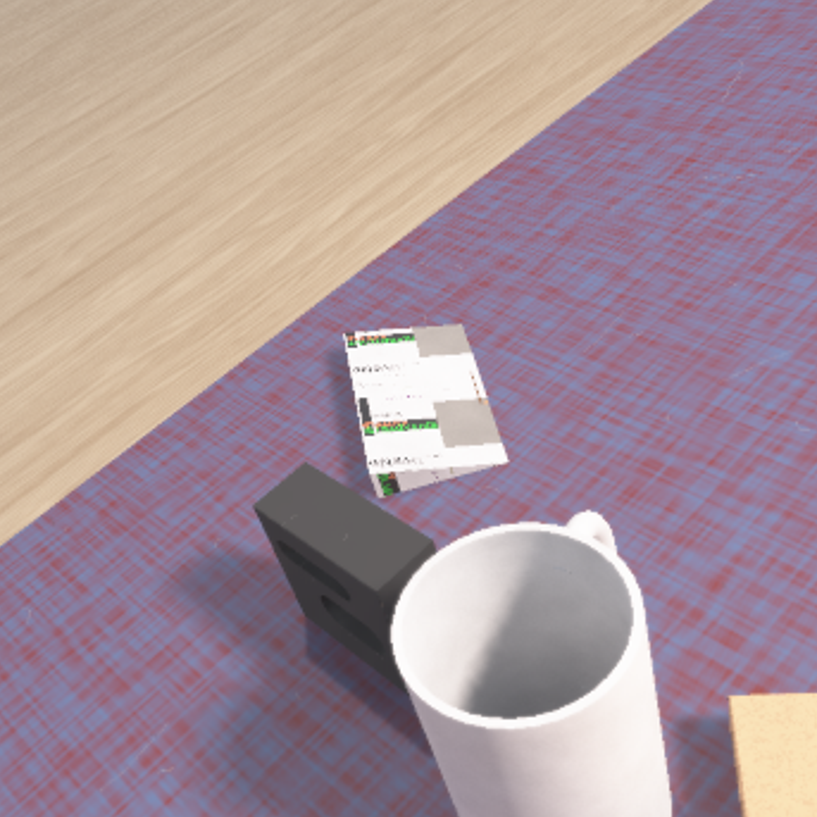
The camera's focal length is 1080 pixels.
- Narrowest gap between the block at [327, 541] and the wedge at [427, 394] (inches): 1.9 inches
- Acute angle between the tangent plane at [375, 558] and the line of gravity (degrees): 90 deg
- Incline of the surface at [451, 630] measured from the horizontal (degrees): 90 deg
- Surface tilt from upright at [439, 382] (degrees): 75 deg
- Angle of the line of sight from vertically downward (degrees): 50 deg
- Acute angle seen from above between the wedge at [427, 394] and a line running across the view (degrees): 81 deg
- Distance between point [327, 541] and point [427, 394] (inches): 7.0 inches
